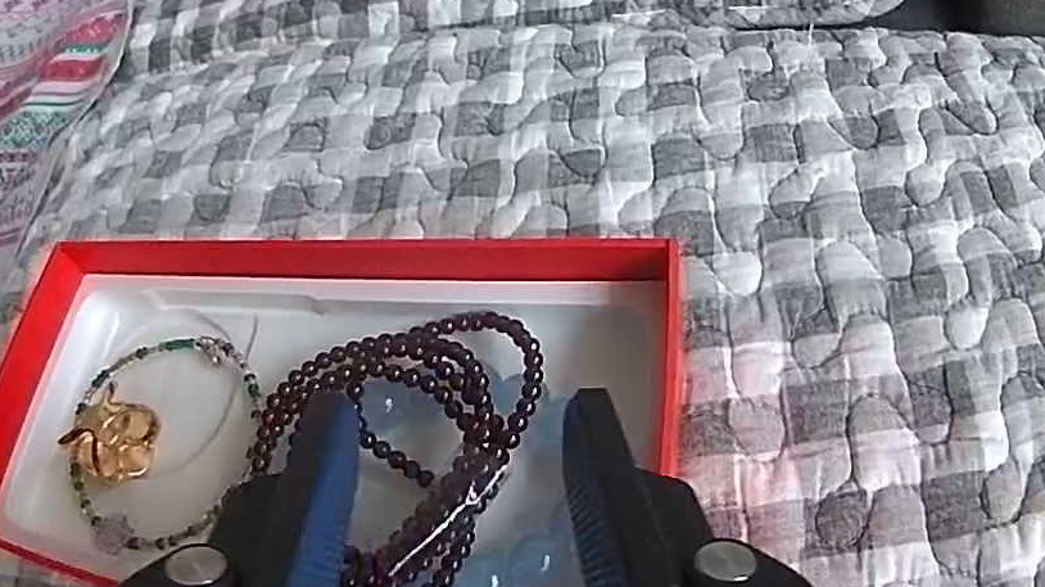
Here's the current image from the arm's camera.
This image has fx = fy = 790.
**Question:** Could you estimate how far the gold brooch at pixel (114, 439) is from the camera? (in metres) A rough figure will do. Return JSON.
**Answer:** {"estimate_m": 0.19}

